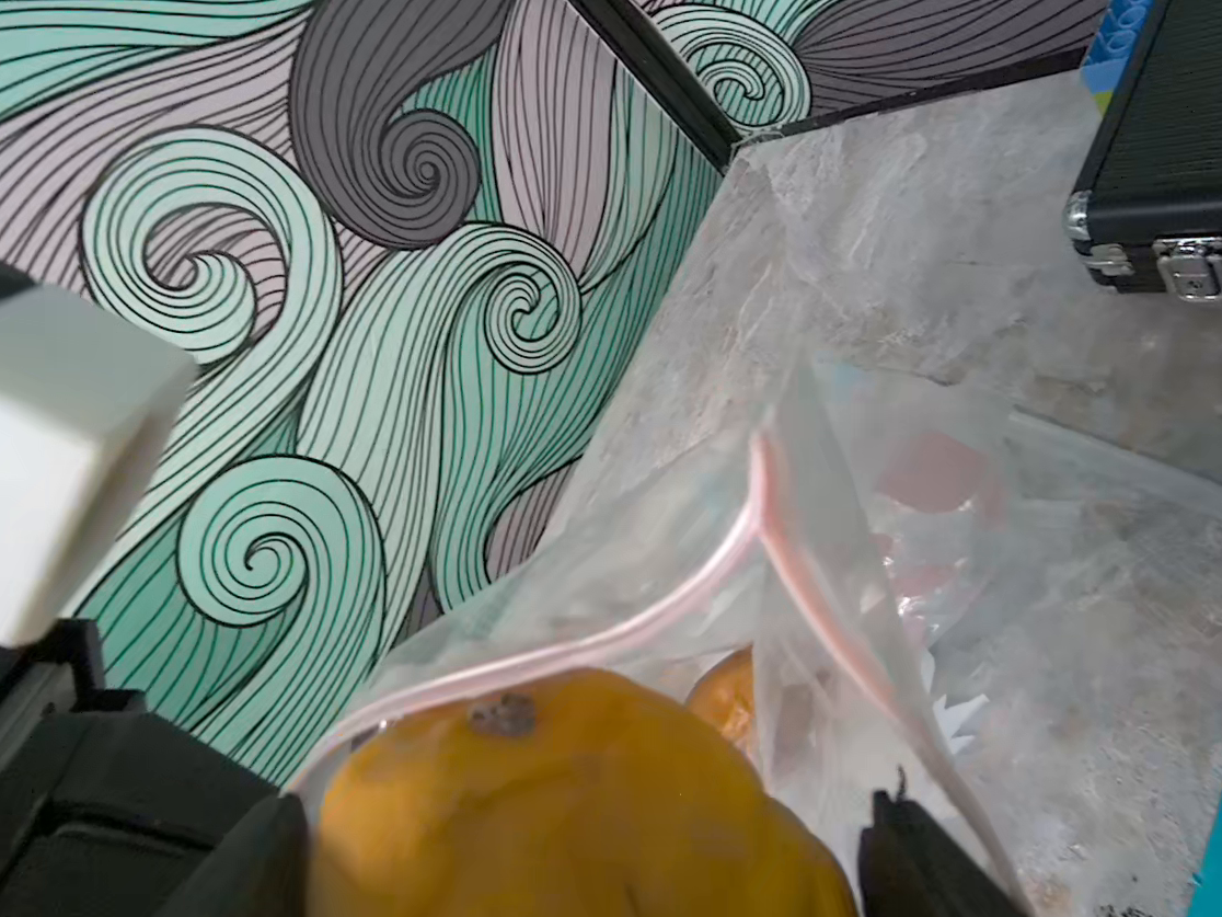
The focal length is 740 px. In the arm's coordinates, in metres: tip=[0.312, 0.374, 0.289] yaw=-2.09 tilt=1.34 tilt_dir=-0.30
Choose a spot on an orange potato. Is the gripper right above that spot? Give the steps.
Orange potato: pixel (576, 887)
Where the gripper would land: (595, 844)
Error right in the image: about 0.013 m, after correcting for the viewing angle (in raw pixels, the point is left of the landing spot)
Error up in the image: about -0.010 m
Image right, in the arm's axes = (cos(yaw), sin(yaw)) = (cos(-2.09), sin(-2.09)) = (-0.496, -0.868)
Image up, in the arm's axes = (-sin(yaw), cos(yaw)) = (0.868, -0.496)
Move = error right * image right + error up * image up = 0.013 * (-0.496, -0.868) + (-0.010) * (0.868, -0.496) = (-0.015, -0.006) m
Goal = tip + move = (0.312, 0.374) + (-0.015, -0.006) = (0.297, 0.368) m
Length of the move = sqrt((-0.015)^2 + (-0.006)^2) = 0.016 m
Lined up (within 0.02 m)? 0.016 < 0.02, so yes
